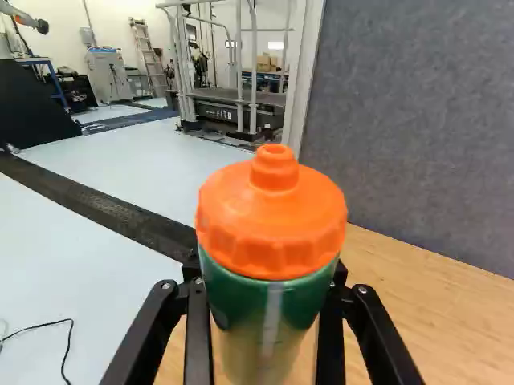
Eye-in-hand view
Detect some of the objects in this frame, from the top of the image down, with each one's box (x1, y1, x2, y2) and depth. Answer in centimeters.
1. gray fabric partition: [300, 0, 514, 278], 32.3 cm
2. treadmill: [156, 0, 286, 142], 248.9 cm
3. ladder: [128, 17, 169, 97], 540.0 cm
4. cardboard box: [257, 55, 270, 65], 454.1 cm
5. cardboard box: [270, 56, 279, 67], 457.0 cm
6. cardboard box: [257, 63, 271, 72], 465.0 cm

